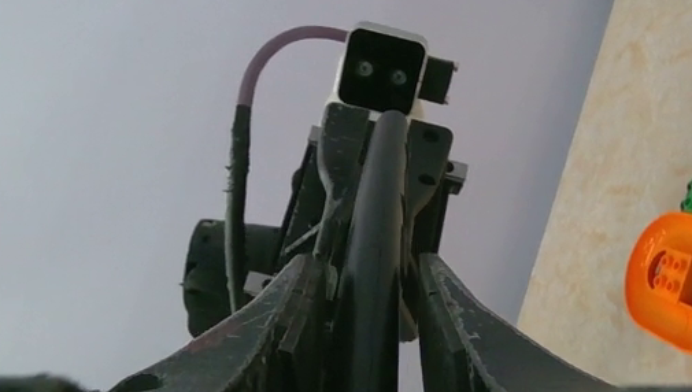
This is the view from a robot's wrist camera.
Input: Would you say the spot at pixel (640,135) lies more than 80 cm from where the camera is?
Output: no
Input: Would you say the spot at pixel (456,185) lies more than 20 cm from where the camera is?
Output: yes
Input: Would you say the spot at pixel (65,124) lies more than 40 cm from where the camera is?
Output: yes
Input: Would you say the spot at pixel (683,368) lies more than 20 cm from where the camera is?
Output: yes
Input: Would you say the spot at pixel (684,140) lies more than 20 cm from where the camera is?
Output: yes
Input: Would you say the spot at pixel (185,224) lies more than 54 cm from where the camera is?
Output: yes
